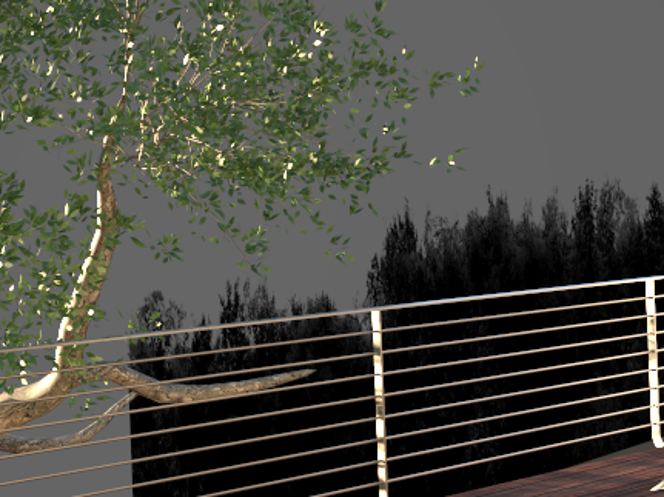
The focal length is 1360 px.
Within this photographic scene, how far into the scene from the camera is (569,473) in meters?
5.76

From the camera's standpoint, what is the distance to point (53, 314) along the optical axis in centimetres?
760

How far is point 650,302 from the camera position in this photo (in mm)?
6300

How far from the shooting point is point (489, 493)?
5.45m

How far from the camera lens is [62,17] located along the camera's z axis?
7.86m

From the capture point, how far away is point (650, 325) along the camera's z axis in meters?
6.31
